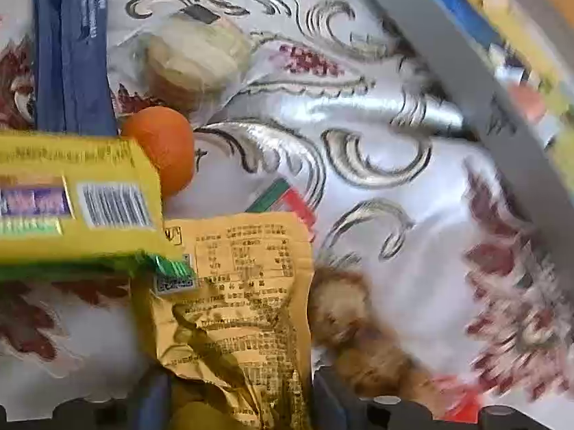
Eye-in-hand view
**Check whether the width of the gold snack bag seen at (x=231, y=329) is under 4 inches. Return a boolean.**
True

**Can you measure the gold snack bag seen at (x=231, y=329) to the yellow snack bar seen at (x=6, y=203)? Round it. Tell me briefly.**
Approximately 3 inches.

